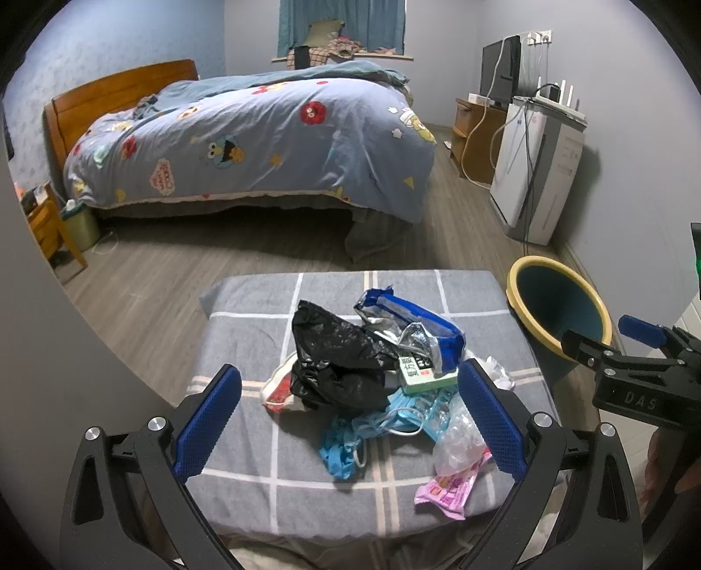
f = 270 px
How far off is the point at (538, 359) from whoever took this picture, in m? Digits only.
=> 0.347
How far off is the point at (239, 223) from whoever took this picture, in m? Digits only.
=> 1.028
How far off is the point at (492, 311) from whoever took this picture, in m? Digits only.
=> 0.413
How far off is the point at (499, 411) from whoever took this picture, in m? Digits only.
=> 0.074
